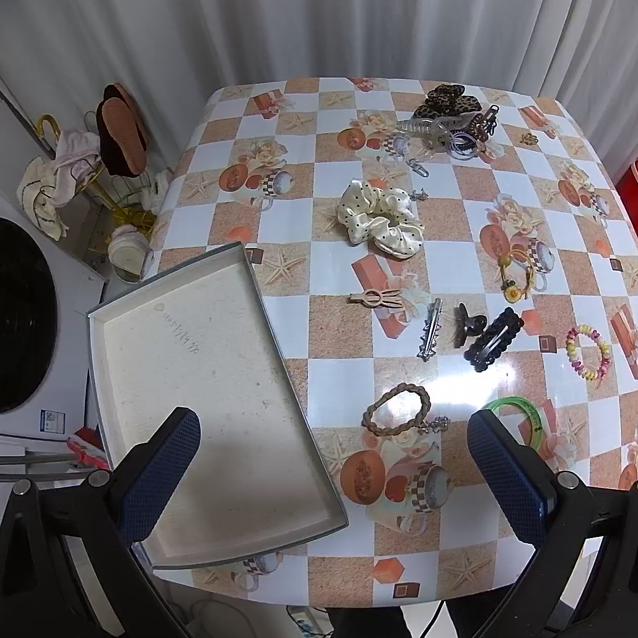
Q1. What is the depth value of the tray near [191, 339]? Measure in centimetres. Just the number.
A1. 31.4

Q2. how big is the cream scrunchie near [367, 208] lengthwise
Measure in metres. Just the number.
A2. 0.097

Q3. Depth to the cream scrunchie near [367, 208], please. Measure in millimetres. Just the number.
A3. 334

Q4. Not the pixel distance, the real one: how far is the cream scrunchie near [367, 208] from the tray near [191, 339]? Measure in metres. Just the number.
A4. 0.235

